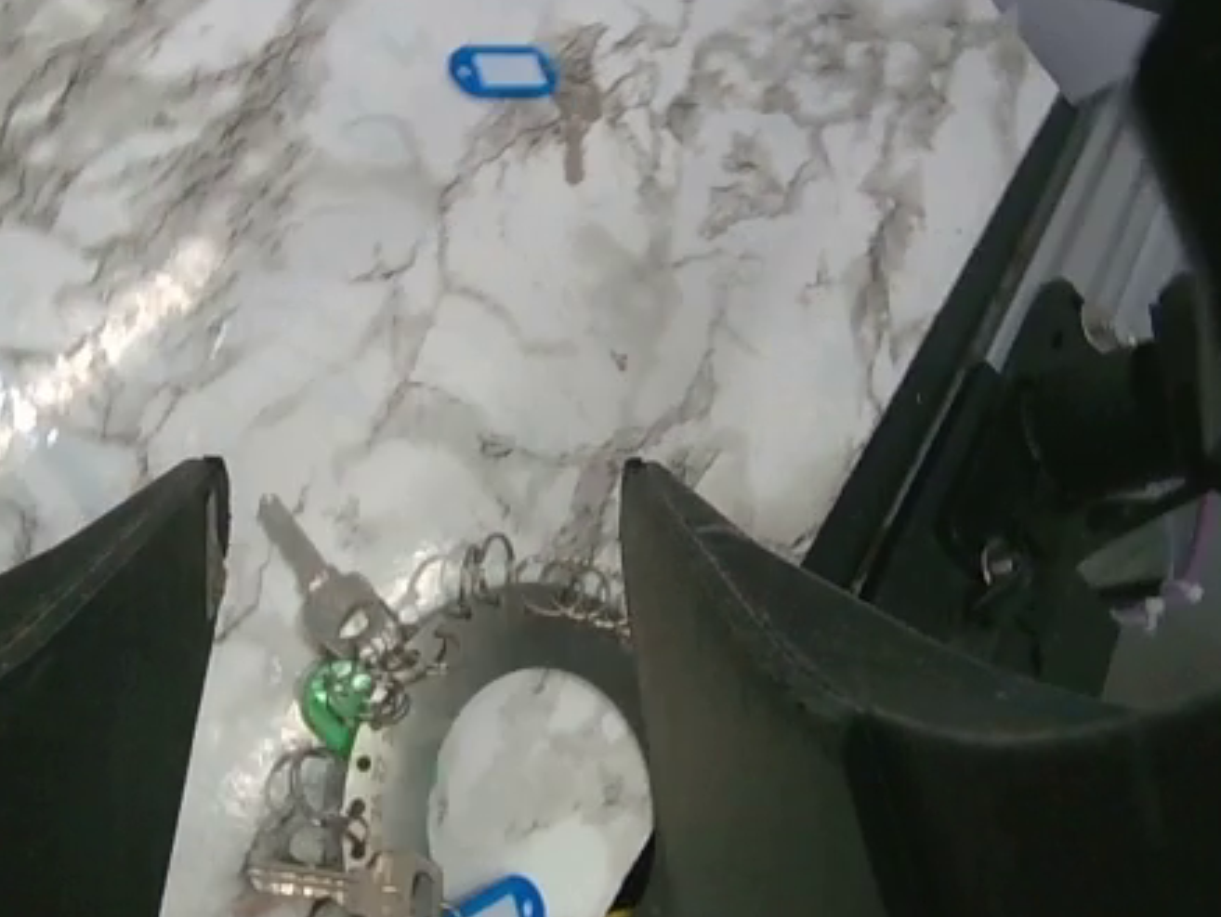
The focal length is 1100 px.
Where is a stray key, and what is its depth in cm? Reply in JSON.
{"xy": [352, 622], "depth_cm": 32.4}
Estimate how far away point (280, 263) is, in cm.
35.2
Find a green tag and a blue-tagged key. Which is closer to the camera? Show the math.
Green tag: at (338, 687), depth ≈ 31.3 cm
Blue-tagged key: at (489, 71), depth ≈ 42.2 cm
Comparison: 31.3 < 42.2
Answer: green tag
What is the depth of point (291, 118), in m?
0.372
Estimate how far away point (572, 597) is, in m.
0.363
